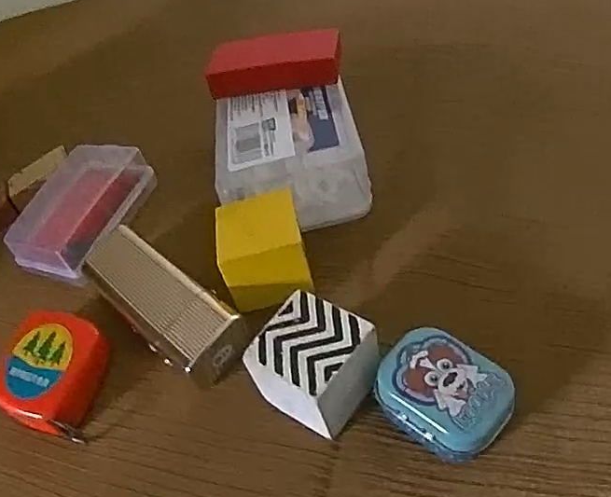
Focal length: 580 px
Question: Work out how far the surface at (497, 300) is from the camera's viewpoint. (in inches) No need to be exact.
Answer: approximately 10 inches

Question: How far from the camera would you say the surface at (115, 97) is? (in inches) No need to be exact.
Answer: approximately 18 inches

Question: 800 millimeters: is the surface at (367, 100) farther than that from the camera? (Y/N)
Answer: N

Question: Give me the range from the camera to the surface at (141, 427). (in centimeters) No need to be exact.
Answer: approximately 24 centimeters

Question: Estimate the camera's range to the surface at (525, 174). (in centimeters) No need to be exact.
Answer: approximately 29 centimeters

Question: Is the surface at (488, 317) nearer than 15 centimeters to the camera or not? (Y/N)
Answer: N

